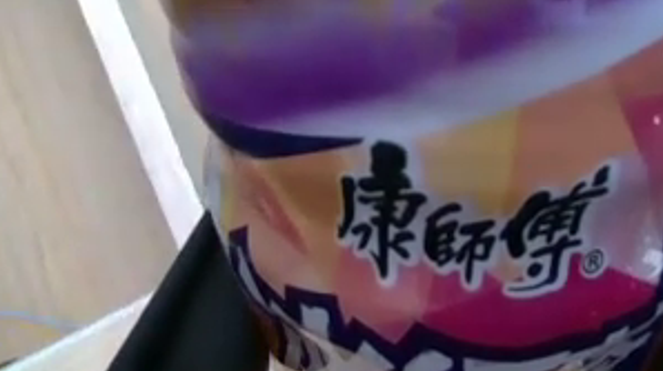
Seen from the camera, pixel x=7, y=54 lies at a depth of 106.0 centimeters.
Pixel x=47, y=294 appears at a camera distance of 99.8 centimeters.
The distance between the lens and pixel x=43, y=329 is 96.4 centimeters.
Looking through the camera, pixel x=34, y=65 is about 104.2 centimeters away.
